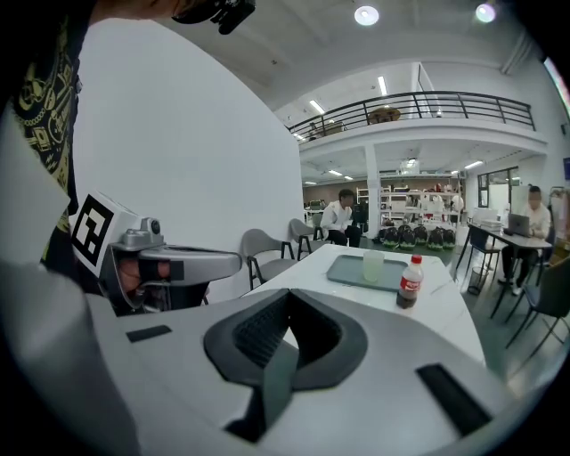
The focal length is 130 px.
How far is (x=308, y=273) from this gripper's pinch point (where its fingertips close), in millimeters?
490

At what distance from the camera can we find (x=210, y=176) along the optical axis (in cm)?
99.3

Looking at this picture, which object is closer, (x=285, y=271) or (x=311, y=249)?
(x=285, y=271)

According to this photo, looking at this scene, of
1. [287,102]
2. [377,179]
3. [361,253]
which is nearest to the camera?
[361,253]

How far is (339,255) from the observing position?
2.224 feet

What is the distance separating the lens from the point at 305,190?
27.672ft

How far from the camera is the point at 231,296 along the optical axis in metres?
1.187

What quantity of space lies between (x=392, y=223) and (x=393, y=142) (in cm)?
194.3

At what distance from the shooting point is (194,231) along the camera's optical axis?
3.014 feet

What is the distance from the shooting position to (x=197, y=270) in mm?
111

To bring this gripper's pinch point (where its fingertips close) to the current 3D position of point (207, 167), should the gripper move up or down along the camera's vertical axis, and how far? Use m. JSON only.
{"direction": "up", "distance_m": 0.526}

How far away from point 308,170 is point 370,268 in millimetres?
5843

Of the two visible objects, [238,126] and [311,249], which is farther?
[311,249]

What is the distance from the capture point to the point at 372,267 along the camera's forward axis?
0.430 metres

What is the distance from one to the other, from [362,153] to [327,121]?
61.99 inches

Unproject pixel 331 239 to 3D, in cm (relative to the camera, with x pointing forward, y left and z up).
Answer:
(194.1, -63.4, -21.4)

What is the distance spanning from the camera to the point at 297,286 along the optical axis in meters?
0.478

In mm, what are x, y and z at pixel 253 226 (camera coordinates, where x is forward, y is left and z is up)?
(1412, 384, -20)

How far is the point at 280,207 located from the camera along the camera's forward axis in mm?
1742

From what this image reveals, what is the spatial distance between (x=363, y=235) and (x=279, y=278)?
3.601m

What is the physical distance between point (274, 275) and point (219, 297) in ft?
1.903

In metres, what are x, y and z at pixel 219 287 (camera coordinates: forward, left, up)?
(1.095, 0.644, -0.579)

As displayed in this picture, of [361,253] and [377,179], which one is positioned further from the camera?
[377,179]

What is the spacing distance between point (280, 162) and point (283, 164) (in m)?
0.070

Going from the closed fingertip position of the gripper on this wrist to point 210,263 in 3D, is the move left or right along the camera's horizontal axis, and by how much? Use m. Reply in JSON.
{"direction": "left", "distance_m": 0.072}

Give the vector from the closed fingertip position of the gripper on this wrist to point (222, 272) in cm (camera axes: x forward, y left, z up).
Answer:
(2.2, 6.3, 0.3)

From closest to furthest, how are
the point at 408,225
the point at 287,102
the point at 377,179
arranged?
1. the point at 408,225
2. the point at 377,179
3. the point at 287,102
